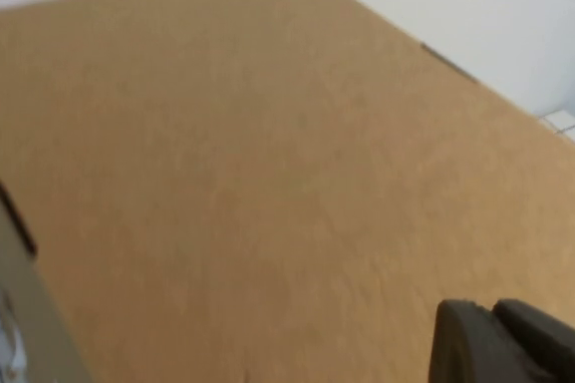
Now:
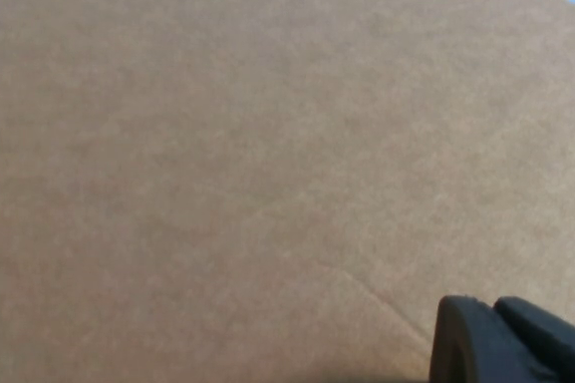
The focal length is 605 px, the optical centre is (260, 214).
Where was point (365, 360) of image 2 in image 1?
[344, 283]
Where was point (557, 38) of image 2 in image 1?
[508, 107]
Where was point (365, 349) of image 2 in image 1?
[345, 278]
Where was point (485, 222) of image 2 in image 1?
[433, 218]
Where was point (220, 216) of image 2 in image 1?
[266, 201]
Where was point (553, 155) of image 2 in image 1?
[487, 181]
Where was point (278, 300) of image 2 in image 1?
[297, 249]
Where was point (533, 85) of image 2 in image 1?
[484, 137]
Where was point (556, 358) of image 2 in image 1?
on the gripper
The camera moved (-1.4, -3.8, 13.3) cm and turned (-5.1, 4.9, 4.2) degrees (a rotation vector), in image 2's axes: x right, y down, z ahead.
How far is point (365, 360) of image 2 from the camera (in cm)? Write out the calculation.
In image 1: (344, 283)
Lens distortion: small
With the camera's turn undone = (344, 283) rotated by (5.1, -4.9, -4.2) degrees = (294, 224)
Shift in y = 224 - 360 = -136 px
Pixels from centre = 224 - 214 = 10 px
Depth = (focal length · move down - pixels from centre · move ahead) / shift = (605 · (-3.8) - 10 · 13.3) / (-136) = (-2299 - 133) / (-136) = -2432 / (-136) = 17.9 cm
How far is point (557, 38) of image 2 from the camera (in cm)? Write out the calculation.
In image 1: (508, 107)
Lens distortion: small
With the camera's turn undone = (508, 107) rotated by (5.1, -4.9, -4.2) degrees = (444, 39)
Shift in x = 444 - 557 = -113 px
Pixels from centre = 444 - 260 = 184 px
Depth = (focal length · move right - pixels from centre · move ahead) / shift = (605 · (-1.4) - 184 · 13.3) / (-113) = (-847 - 2447.2) / (-113) = -3294.2 / (-113) = 29.2 cm
